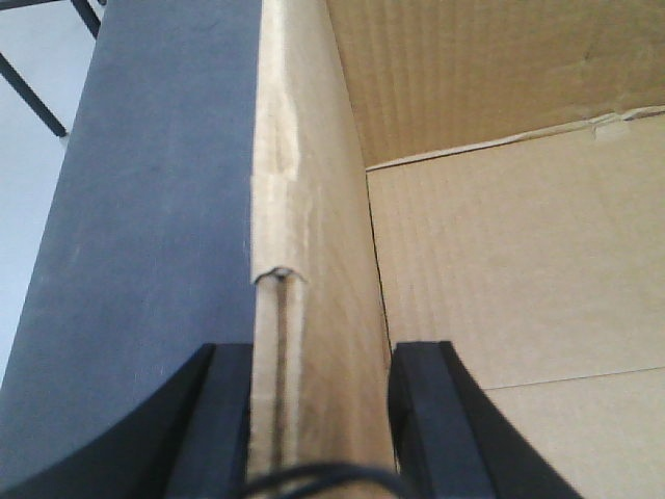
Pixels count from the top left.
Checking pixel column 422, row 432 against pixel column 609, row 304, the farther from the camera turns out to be pixel column 609, row 304.
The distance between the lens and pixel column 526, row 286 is 11.1 inches.
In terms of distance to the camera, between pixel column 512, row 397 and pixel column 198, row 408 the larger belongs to pixel column 512, row 397.
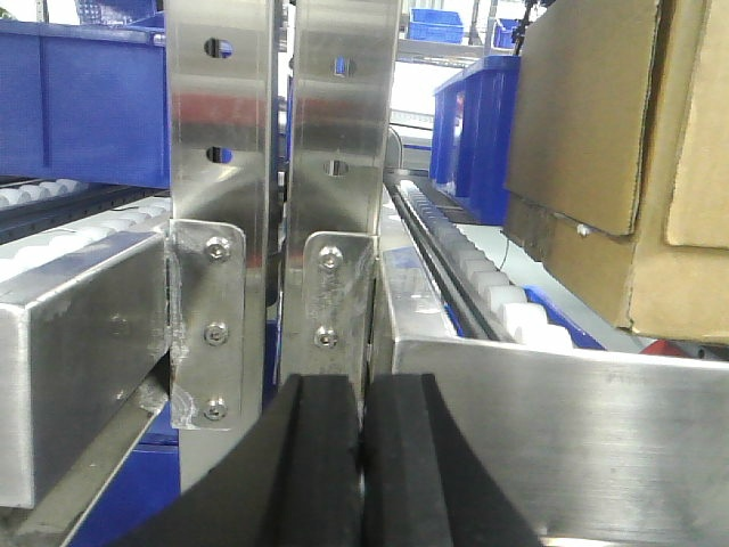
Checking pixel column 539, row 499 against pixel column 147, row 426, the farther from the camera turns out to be pixel column 147, row 426.
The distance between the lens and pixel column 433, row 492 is 2.9 inches.
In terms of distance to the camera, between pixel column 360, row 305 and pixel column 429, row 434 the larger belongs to pixel column 360, row 305.
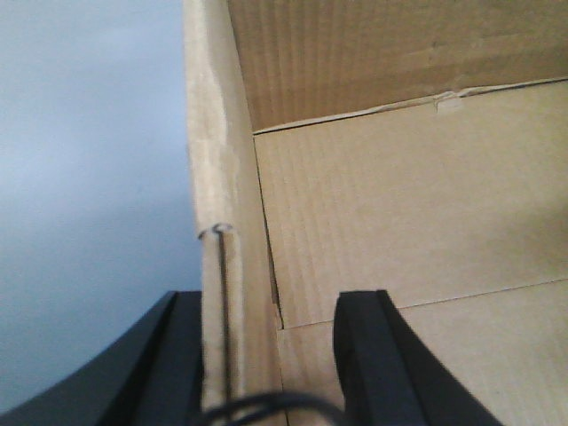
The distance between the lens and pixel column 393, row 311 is 3.8 inches.
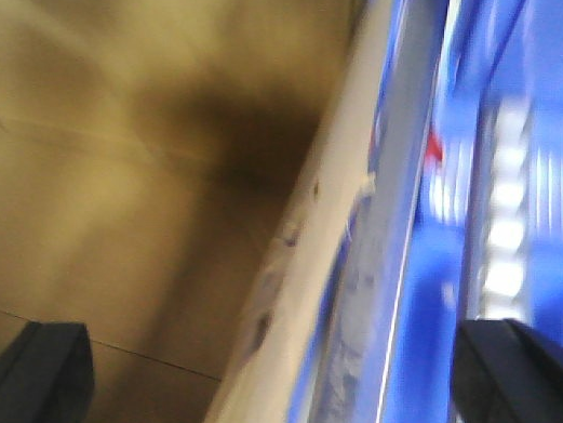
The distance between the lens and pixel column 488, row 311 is 14.4 inches.
